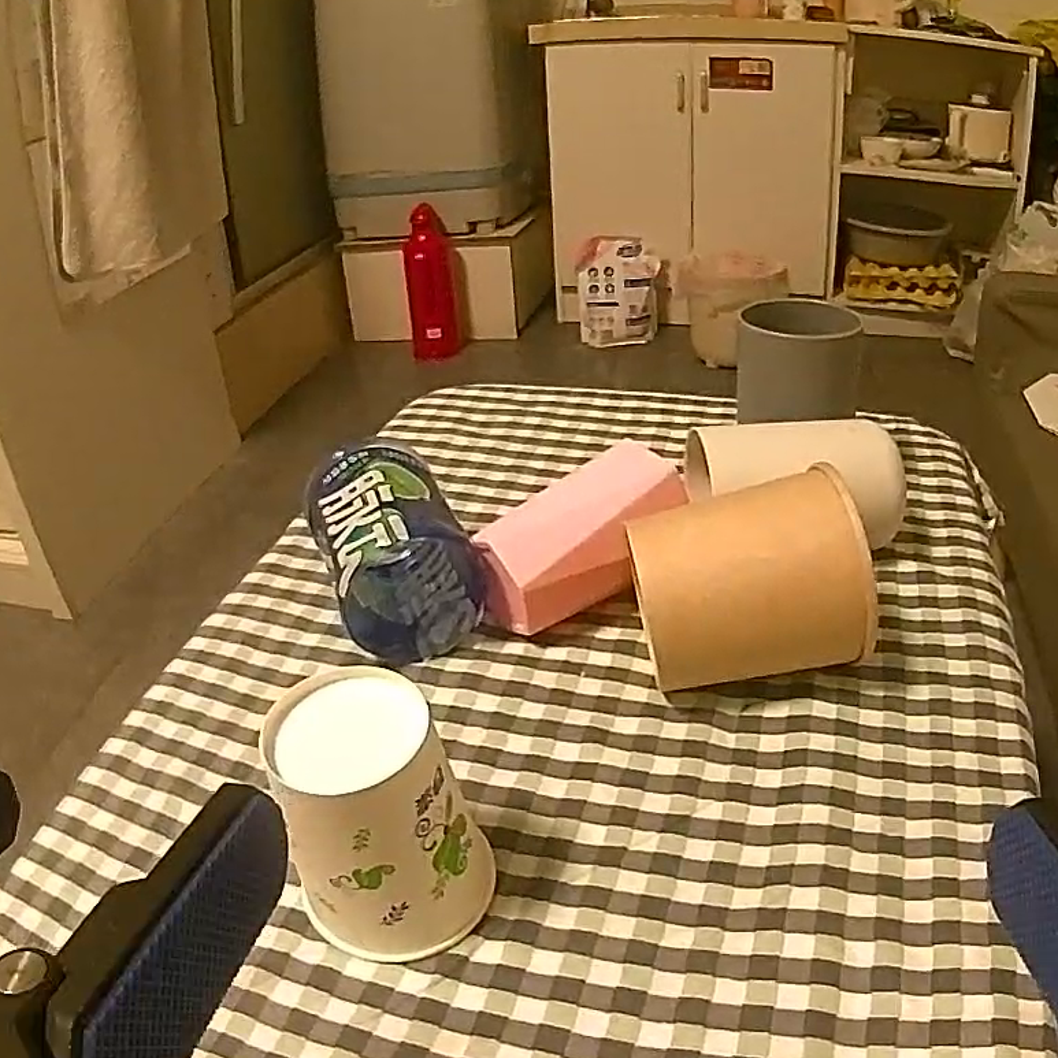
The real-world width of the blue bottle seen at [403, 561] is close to 2.3 inches.
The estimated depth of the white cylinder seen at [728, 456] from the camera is 15.4 inches.
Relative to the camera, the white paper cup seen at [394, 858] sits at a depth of 9.0 inches.
